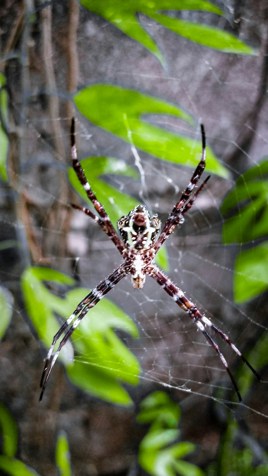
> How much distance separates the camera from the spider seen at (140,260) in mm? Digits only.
63
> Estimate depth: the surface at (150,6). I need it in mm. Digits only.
53
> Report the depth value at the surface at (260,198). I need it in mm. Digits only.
62
